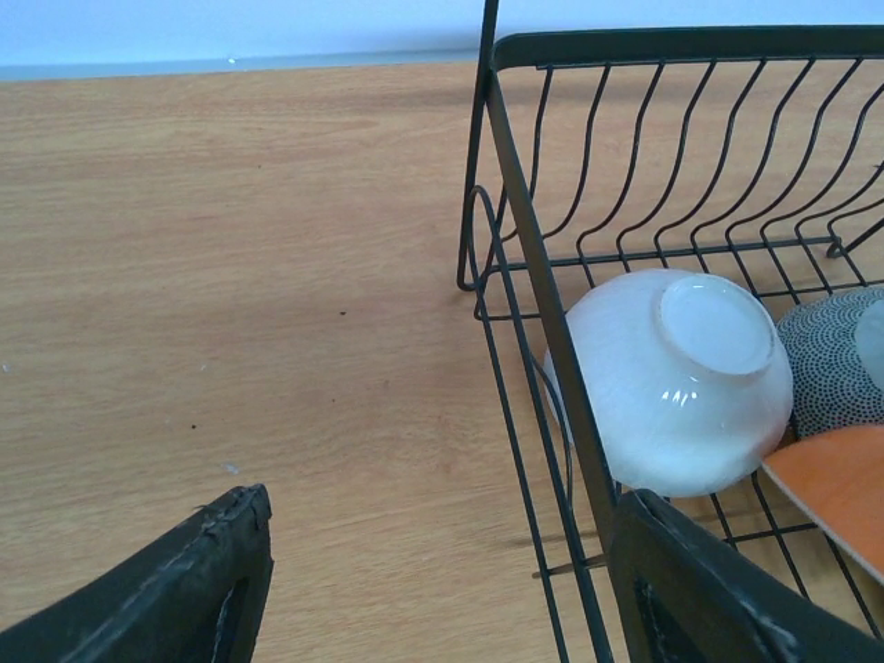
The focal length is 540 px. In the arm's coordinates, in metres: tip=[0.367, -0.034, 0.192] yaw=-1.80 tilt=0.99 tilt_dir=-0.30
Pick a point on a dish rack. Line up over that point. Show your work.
Dish rack: pixel (747, 199)
Going straight down, the gripper lands at: (395, 597)
Offset right in the picture ≈ 0.248 m
Offset up in the picture ≈ 0.274 m
Picture right, in the arm's axes = (cos(yaw), sin(yaw)) = (cos(-1.80), sin(-1.80)) = (-0.227, -0.974)
Picture up, in the arm's axes = (-sin(yaw), cos(yaw)) = (0.974, -0.227)
Move = offset right * picture right + offset up * picture up = 0.248 * (-0.227, -0.974) + 0.274 * (0.974, -0.227) = (0.211, -0.304) m
Goal = tip + move = (0.367, -0.034) + (0.211, -0.304) = (0.578, -0.338) m
Length of the move = sqrt(0.211^2 + (-0.304)^2) = 0.370 m
Lined up to begin with (within 0.02 m)? 0.370 >= 0.02, so no
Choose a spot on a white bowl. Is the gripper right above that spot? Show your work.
White bowl: pixel (683, 358)
Going straight down, the gripper lands at: (395, 597)
Offset right in the picture ≈ 0.115 m
Offset up in the picture ≈ 0.091 m
Picture right, in the arm's axes = (cos(yaw), sin(yaw)) = (cos(-1.80), sin(-1.80)) = (-0.227, -0.974)
Picture up, in the arm's axes = (-sin(yaw), cos(yaw)) = (0.974, -0.227)
Move = offset right * picture right + offset up * picture up = 0.115 * (-0.227, -0.974) + 0.091 * (0.974, -0.227) = (0.063, -0.133) m
Goal = tip + move = (0.367, -0.034) + (0.063, -0.133) = (0.430, -0.167) m
Length of the move = sqrt(0.063^2 + (-0.133)^2) = 0.147 m
Lined up (within 0.02 m)? 0.147 >= 0.02, so no
